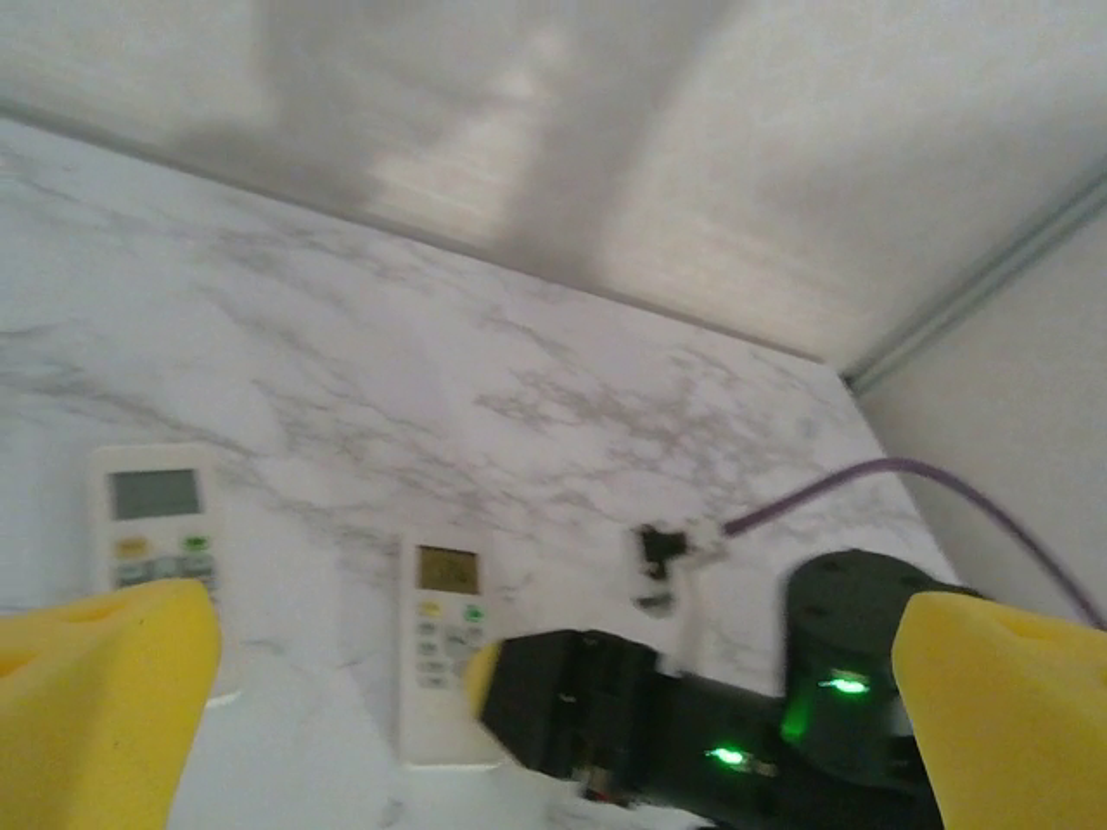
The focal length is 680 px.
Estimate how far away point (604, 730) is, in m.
0.274
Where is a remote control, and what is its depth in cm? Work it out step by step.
Pixel: (447, 618)
Edges: (450, 531), (450, 766)
Size in the image = 766 - 531 = 235 px
True size: about 13.1 cm
Distance = focal length * true size / size in the image = 680 * 13.1 / 235 = 37.9 cm
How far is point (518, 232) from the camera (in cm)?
62.6
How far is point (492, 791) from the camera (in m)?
0.338
